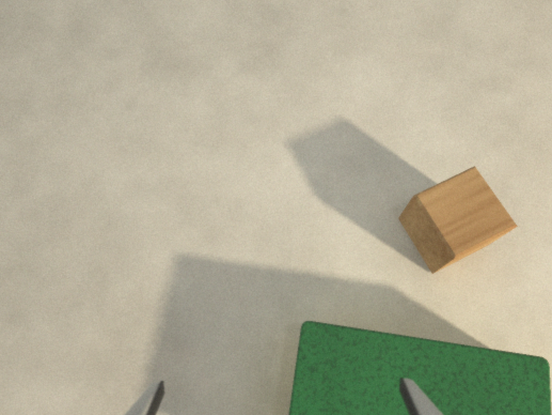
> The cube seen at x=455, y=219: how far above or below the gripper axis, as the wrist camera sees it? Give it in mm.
The vertical component of the cube seen at x=455, y=219's offset from the gripper axis, in the wrist image, is 20 millimetres up.
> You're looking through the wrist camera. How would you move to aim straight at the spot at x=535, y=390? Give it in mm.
The alignment correction needed for the spot at x=535, y=390 in the gripper's frame is 110 millimetres right and 45 millimetres down.
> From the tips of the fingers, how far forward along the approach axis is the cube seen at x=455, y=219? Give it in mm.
Along the tool axis, the cube seen at x=455, y=219 sits beyond the tool tip by 99 millimetres.
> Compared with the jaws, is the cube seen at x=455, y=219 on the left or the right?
The side of the gripper that the cube seen at x=455, y=219 is on is the right.
